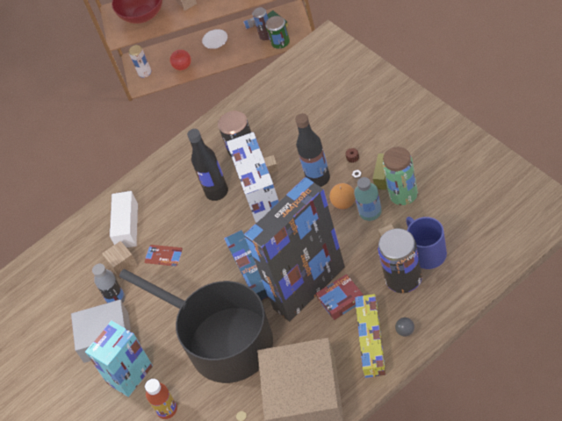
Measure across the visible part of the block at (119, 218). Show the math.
Real size ≈ 6.2 cm
Edge pixels: (110, 218), (136, 219)
Size in pixels = sqrt((136 - 110)^2 + (219 - 218)^2) = 26 px
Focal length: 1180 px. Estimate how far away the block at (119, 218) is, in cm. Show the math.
Depth = focal length * real size / size in pixels = 1180 * 6.2 / 26 = 281.4 cm
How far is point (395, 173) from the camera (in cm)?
270.4
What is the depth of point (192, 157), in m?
2.815
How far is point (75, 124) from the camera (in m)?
4.482
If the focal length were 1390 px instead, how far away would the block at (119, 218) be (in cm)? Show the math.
Depth = focal length * real size / size in pixels = 1390 * 6.2 / 26 = 331.5 cm
